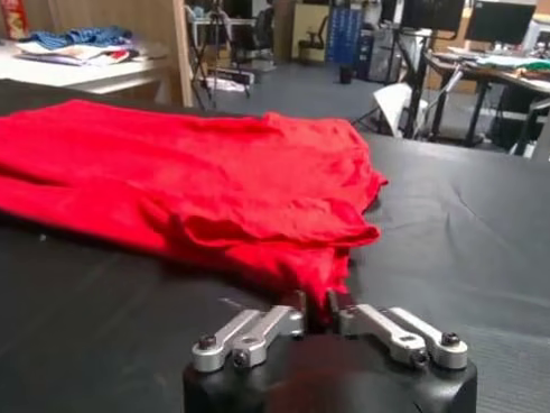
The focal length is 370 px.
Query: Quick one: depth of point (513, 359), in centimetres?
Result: 20.3 cm
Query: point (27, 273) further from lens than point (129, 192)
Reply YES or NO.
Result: NO
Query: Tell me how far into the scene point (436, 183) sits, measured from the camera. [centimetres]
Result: 41.7 cm
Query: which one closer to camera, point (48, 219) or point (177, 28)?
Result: point (48, 219)
